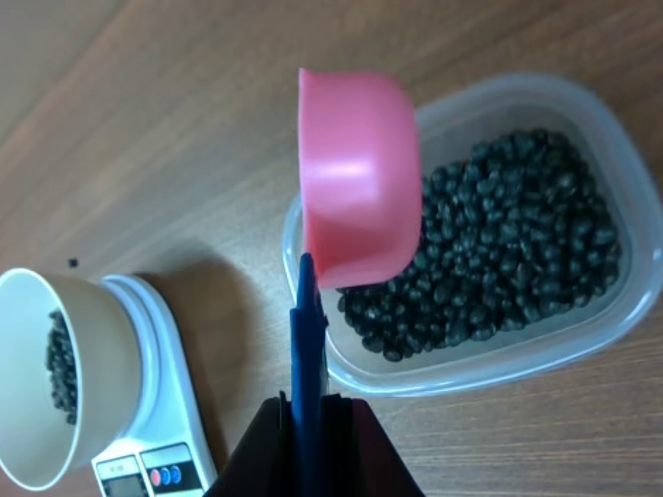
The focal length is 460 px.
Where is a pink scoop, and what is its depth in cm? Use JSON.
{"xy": [359, 157], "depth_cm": 12.1}
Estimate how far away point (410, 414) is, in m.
0.284
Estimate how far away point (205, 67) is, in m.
0.383
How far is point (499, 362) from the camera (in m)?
0.188
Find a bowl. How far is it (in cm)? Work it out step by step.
Position in the image: (43, 446)
Endpoints: (57, 276), (57, 479)
Size in the image = 479 − 276 = 203 px
Physical size ≈ 15.7 cm
Depth = focal length × physical size / size in the image = 460 × 15.7 / 203 = 35.6 cm
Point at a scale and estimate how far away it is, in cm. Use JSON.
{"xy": [156, 472], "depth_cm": 38.6}
